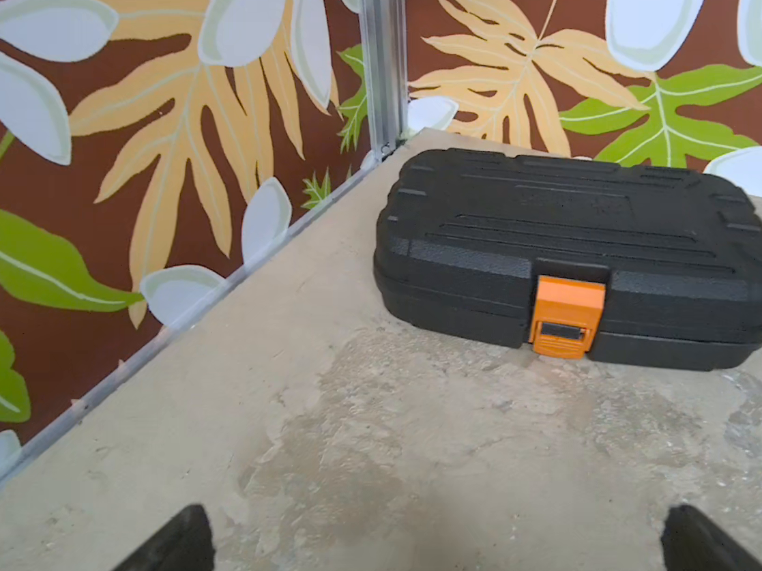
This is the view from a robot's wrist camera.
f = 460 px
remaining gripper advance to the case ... 20 cm
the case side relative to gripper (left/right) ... Right
